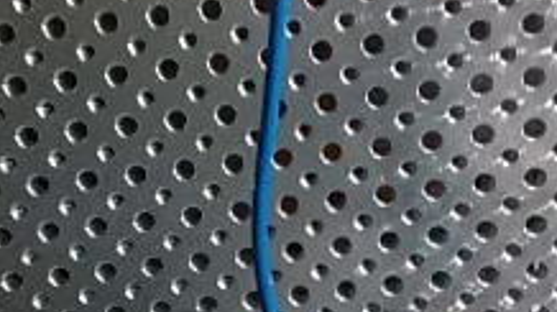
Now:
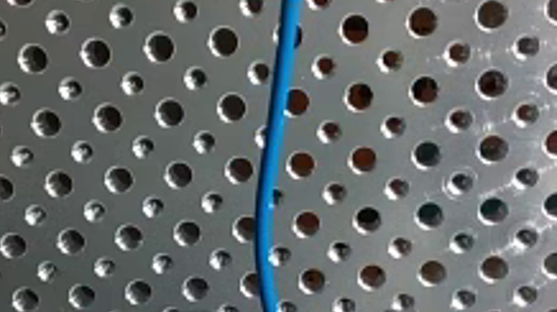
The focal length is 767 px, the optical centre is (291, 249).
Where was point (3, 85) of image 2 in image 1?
[2, 160]
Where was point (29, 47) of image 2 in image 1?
[21, 130]
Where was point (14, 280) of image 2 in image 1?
[12, 310]
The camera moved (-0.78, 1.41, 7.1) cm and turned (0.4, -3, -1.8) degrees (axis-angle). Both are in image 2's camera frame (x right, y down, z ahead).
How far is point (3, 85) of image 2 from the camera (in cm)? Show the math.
Match in image 1: (2, 160)
Lens distortion: small
Corrected for the turn = (2, 160) rotated by (-0.4, 3, 1.8) degrees = (50, 159)
Parallax in y = 159 - 85 = 74 px
Pixels from centre = 159 - 249 = -90 px
Depth = (focal length * move down - pixels from centre * move ahead) / parallax = (767 * 1.41 - (-90) * 7.1) / 74 = (1081.47 - (-639)) / 74 = 1720.47 / 74 = 23.2 cm
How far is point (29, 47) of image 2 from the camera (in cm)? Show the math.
Match in image 1: (21, 130)
Lens distortion: small
Corrected for the turn = (21, 130) rotated by (-0.4, 3, 1.8) degrees = (69, 130)
Parallax in y = 130 - 47 = 83 px
Pixels from centre = 130 - 249 = -119 px
Depth = (focal length * move down - pixels from centre * move ahead) / parallax = (767 * 1.41 - (-119) * 7.1) / 83 = (1081.47 - (-844.9)) / 83 = 1926.37 / 83 = 23.2 cm
